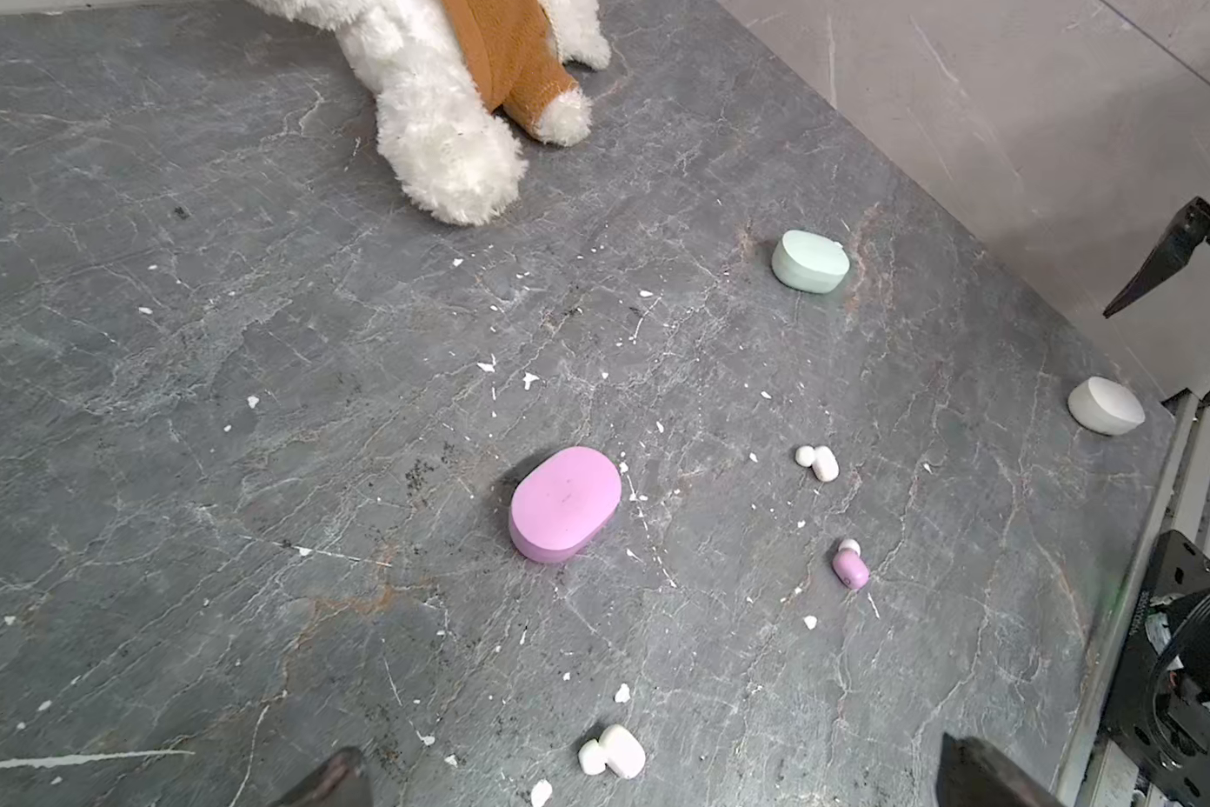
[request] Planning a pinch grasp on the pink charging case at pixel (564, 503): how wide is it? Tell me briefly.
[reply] Approximately 1.6in.
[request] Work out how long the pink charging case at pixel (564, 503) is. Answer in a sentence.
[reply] It's about 2.4in long.
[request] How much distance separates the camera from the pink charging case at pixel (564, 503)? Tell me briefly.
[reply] Around 11.0in.
